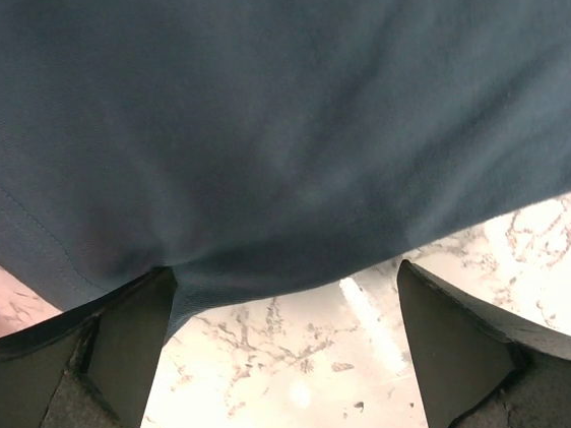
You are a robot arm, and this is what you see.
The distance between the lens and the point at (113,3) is 10.3 cm.
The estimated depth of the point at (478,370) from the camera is 8.6 cm.
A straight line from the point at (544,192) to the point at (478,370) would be 8.2 cm long.
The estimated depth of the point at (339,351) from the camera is 17.9 cm.
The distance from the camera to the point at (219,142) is 12.4 cm.
